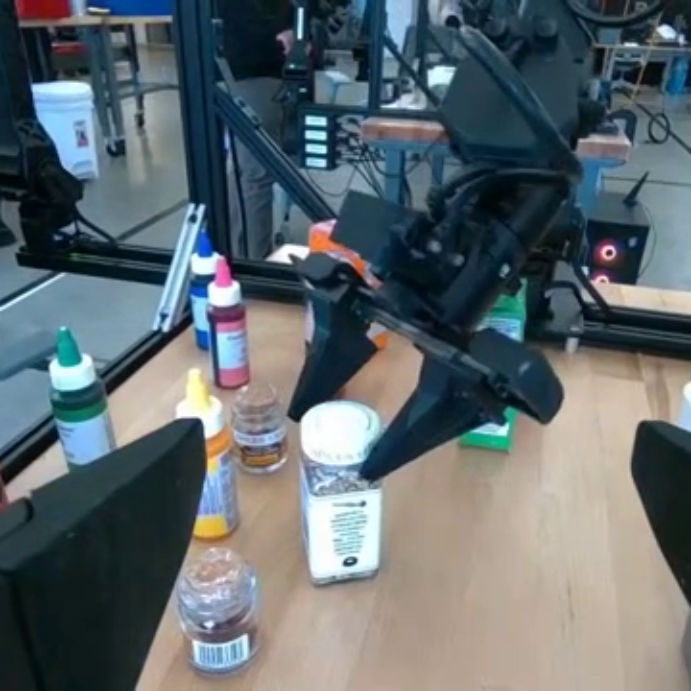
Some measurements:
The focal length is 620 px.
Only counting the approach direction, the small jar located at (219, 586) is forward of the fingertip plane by 14.9 centimeters.
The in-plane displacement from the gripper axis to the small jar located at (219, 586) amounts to 8.4 centimeters to the left and 16.5 centimeters down.
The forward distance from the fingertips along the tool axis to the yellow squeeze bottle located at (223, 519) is 24.0 centimeters.
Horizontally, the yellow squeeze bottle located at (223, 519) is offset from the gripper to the left.
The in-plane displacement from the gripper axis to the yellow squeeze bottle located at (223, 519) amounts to 10.4 centimeters to the left and 19.3 centimeters down.
